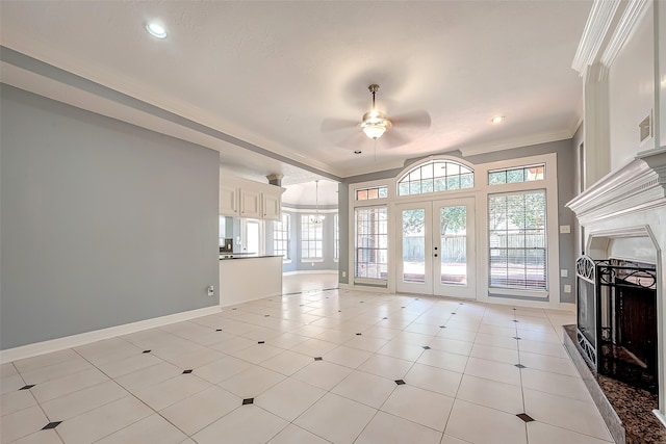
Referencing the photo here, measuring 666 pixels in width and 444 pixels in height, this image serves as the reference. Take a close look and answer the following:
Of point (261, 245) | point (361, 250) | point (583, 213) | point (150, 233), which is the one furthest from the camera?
point (261, 245)

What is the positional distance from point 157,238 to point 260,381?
280cm

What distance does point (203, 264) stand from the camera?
184 inches

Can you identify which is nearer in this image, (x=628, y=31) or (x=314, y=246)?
(x=628, y=31)

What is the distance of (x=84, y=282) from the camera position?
337 centimetres

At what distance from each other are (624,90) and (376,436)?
3.28 meters

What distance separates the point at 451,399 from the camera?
2152mm

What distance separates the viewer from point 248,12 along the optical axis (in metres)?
2.27

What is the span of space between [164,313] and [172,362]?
61.0 inches

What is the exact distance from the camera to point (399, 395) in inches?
87.1

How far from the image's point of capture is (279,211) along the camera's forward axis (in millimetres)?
6621

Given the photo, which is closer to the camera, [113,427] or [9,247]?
[113,427]

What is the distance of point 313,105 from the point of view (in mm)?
3781

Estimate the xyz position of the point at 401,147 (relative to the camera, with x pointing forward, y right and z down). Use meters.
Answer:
(5.51, 1.36, -1.49)

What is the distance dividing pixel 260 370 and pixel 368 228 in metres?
4.80

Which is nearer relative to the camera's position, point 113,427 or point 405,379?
point 113,427

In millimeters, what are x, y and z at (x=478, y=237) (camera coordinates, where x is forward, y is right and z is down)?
(5445, 2855, 307)

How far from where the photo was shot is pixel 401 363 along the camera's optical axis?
2.79m

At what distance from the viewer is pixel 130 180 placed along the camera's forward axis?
12.5 ft

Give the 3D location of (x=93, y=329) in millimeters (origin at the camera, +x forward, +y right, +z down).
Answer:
(3420, -2963, 1324)

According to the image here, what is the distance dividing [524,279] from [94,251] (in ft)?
22.0

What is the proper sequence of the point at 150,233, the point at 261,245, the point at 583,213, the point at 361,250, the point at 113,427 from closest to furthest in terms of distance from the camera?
the point at 113,427 → the point at 583,213 → the point at 150,233 → the point at 361,250 → the point at 261,245

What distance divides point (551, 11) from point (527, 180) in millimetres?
3483
